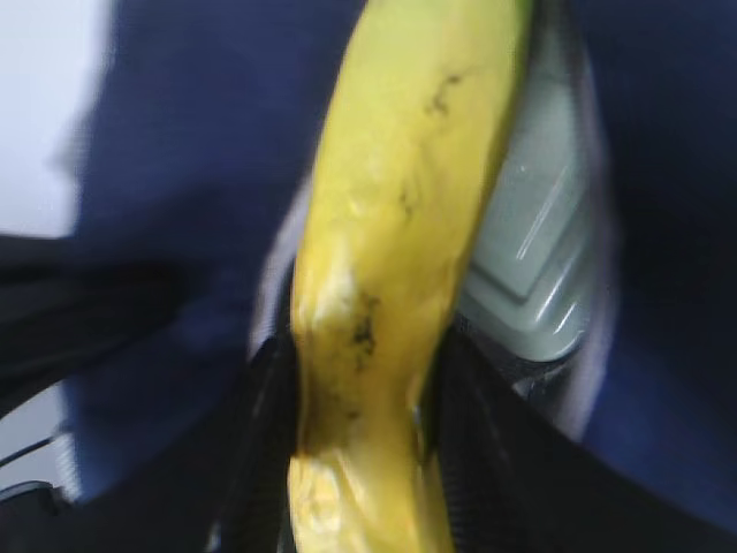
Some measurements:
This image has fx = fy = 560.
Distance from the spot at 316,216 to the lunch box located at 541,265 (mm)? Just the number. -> 60
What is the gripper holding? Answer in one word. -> Banana
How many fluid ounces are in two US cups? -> Two US cups hold 16 US fluid ounces.
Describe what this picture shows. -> A black gripper holds a yellow banana with dark spots above an open dark blue fabric item with a pale green object inside.
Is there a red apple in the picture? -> No, there is no red apple in view.
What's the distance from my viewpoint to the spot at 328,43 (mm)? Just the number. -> 143
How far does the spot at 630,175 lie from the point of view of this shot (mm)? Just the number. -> 129
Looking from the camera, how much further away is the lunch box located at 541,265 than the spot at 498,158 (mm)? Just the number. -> 33
